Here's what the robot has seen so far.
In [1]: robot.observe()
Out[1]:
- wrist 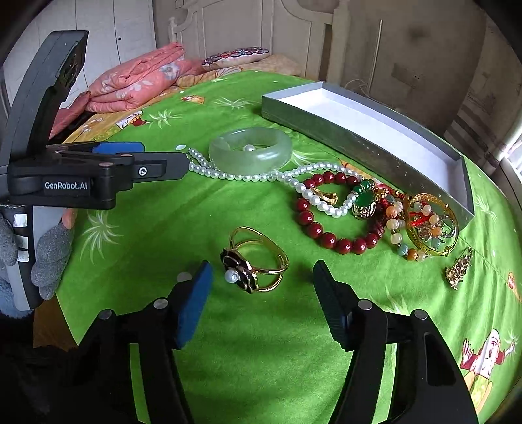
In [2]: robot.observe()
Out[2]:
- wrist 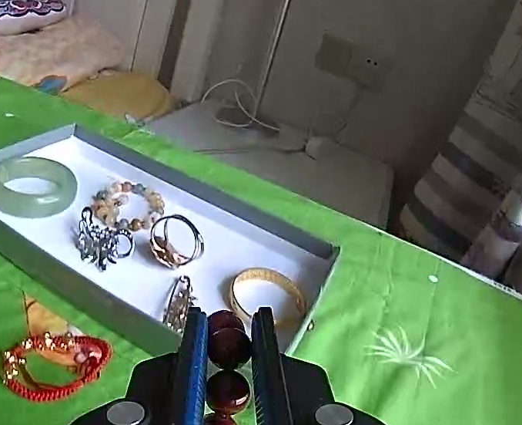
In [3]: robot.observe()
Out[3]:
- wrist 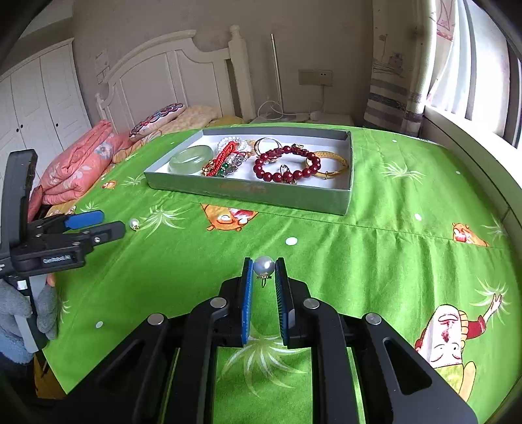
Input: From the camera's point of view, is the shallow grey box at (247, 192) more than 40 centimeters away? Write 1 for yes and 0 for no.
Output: 0
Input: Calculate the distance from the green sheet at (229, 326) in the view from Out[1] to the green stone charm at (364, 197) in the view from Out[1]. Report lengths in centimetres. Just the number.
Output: 13.9
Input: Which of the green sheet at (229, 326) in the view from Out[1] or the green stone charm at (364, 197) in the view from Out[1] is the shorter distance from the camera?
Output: green sheet
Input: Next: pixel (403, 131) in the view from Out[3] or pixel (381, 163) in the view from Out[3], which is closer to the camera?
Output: pixel (381, 163) in the view from Out[3]
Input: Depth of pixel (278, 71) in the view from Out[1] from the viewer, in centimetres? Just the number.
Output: 80.9
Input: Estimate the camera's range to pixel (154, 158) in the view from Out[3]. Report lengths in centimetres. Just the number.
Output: 39.1
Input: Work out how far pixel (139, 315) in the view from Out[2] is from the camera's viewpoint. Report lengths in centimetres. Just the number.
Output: 26.7
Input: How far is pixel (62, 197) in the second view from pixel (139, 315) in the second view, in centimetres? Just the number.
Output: 14.8
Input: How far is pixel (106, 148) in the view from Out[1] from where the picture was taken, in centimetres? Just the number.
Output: 15.0
